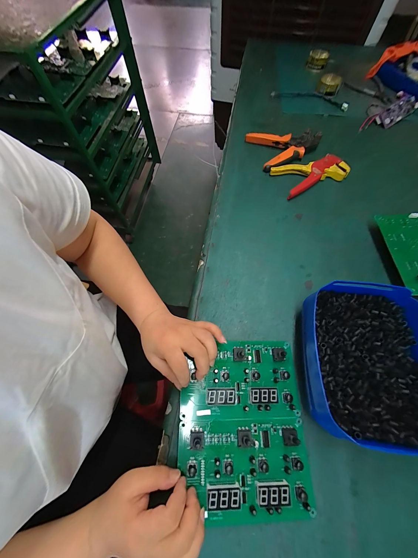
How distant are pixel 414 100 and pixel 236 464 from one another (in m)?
0.98

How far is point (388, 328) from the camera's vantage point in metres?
0.30

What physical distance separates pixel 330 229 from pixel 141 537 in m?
0.53

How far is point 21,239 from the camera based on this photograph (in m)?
0.17

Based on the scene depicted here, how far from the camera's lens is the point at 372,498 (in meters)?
0.26

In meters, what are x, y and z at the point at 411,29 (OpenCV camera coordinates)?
(0.946, -1.165, 0.990)

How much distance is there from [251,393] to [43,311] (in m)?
0.26

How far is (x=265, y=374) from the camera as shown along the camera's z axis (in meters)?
0.31

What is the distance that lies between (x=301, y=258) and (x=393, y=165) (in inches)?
15.44

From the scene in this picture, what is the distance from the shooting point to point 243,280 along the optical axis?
0.40 meters

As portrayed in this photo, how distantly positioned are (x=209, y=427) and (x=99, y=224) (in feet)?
1.13

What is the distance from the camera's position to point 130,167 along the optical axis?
1163mm

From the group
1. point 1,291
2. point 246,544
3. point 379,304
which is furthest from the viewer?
point 379,304

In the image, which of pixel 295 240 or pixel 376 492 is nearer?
pixel 376 492

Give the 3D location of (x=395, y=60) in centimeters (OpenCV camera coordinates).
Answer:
(60.6, -70.8, 68.8)

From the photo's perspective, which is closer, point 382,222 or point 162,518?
point 162,518

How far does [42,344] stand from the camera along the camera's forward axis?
173mm

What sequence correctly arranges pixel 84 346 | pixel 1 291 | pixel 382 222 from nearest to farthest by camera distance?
pixel 1 291
pixel 84 346
pixel 382 222

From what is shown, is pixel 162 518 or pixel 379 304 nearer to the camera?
pixel 162 518

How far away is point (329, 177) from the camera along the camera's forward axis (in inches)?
19.35

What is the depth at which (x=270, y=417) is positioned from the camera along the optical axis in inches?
11.30

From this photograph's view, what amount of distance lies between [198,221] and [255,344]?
1.14m

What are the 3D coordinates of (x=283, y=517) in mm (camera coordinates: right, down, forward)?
(87, 279, 248)
